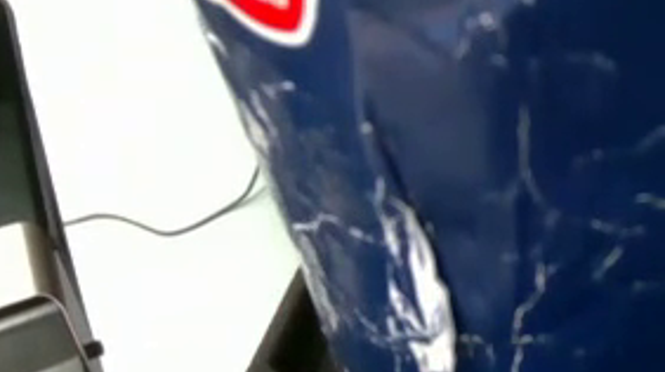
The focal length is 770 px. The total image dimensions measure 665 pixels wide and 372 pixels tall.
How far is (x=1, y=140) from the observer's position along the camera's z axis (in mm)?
502

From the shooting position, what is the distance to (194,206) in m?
1.331

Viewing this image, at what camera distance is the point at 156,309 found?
50.70 inches

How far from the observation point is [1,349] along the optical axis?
1.443ft

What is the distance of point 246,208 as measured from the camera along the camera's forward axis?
4.321ft

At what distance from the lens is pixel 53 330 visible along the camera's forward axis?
17.47 inches

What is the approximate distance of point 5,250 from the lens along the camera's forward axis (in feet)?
1.493

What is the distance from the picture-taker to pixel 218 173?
4.411 ft
